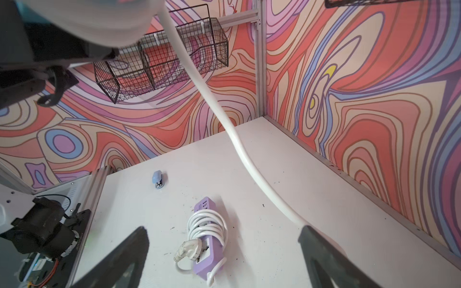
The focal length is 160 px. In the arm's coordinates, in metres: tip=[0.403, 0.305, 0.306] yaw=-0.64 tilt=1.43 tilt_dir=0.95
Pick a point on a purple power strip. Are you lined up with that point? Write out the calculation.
Purple power strip: pixel (208, 249)
Spot straight below the gripper: below the picture
Error right in the picture ≈ -0.053 m
Error up in the picture ≈ 0.094 m
Picture right, in the arm's axes = (cos(yaw), sin(yaw)) = (cos(-0.64), sin(-0.64)) = (0.802, -0.597)
Picture up, in the arm's axes = (-sin(yaw), cos(yaw)) = (0.597, 0.802)
Move = error right * picture right + error up * picture up = -0.053 * (0.802, -0.597) + 0.094 * (0.597, 0.802) = (0.014, 0.107) m
Goal = tip + move = (0.403, 0.305) + (0.014, 0.107) = (0.417, 0.412) m
Length of the move = sqrt(0.014^2 + 0.107^2) = 0.108 m
Lined up (within 0.02 m)? 0.108 >= 0.02, so no
